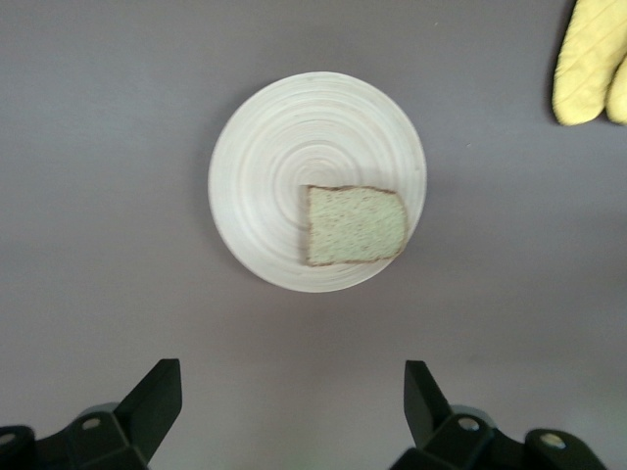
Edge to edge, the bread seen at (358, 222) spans 140 millimeters.
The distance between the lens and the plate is 526 millimeters.
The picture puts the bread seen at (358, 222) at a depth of 542 millimeters.
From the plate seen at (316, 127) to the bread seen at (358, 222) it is 144 millimeters.
